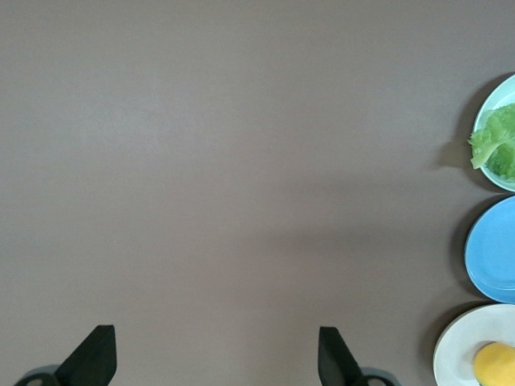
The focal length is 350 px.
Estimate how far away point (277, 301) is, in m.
0.641
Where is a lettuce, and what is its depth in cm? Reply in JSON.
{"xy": [495, 143], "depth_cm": 54.3}
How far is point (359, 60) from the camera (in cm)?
55.6
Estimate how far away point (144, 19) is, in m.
0.552
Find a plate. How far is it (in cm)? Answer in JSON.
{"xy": [494, 239], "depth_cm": 60.2}
